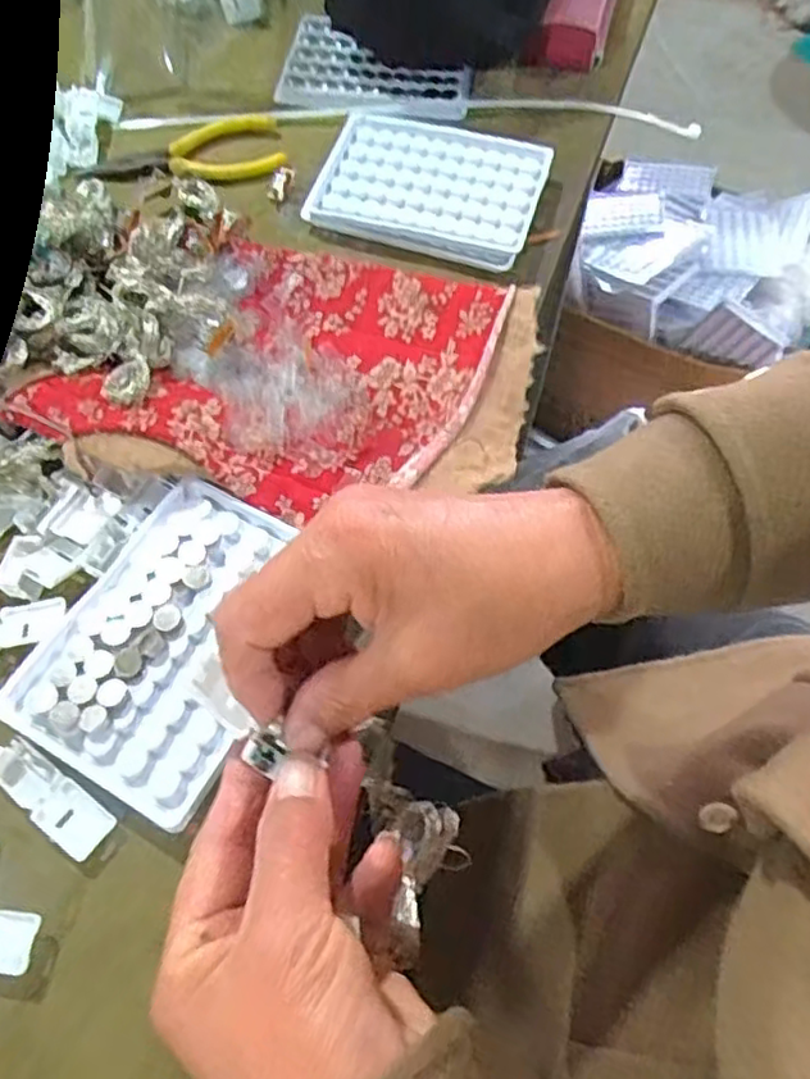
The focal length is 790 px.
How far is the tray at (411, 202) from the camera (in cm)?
47.1
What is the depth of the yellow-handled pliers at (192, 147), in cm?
48.7
